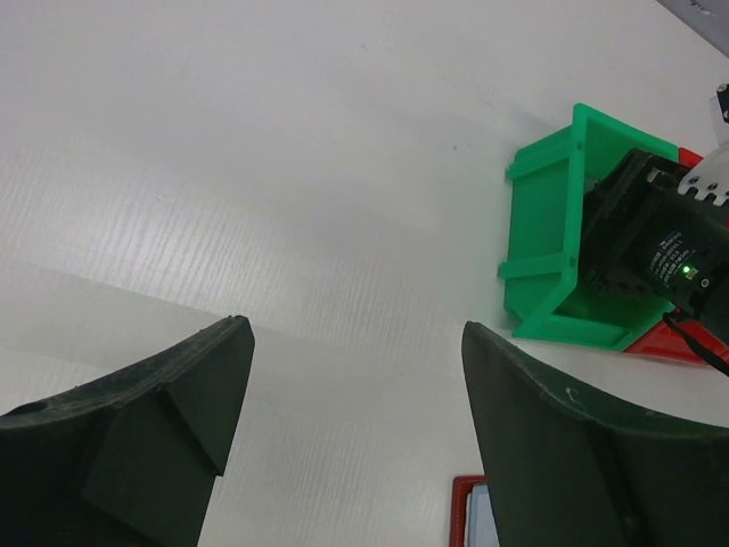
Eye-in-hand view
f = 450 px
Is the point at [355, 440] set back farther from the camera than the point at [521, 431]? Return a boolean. True
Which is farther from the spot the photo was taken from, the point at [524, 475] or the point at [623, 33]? The point at [623, 33]
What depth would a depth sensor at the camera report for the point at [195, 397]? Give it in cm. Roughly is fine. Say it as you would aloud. Ten centimetres
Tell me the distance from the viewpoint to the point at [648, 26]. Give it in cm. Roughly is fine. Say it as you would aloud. Fifty-one centimetres
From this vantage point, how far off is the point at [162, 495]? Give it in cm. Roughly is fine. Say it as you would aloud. Nine centimetres
